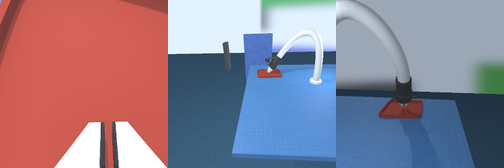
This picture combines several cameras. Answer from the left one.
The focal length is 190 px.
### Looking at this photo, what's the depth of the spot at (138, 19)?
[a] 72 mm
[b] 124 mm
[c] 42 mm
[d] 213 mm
[b] 124 mm

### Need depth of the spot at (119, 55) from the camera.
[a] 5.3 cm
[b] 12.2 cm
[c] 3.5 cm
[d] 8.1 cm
[b] 12.2 cm

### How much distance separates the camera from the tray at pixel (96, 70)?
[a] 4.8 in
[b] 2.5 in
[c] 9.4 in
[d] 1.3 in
[a] 4.8 in

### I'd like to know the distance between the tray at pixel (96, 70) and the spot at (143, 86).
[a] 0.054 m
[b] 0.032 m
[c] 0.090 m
[b] 0.032 m

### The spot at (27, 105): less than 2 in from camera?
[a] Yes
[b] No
[b] No

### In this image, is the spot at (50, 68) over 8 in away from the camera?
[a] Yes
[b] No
[b] No

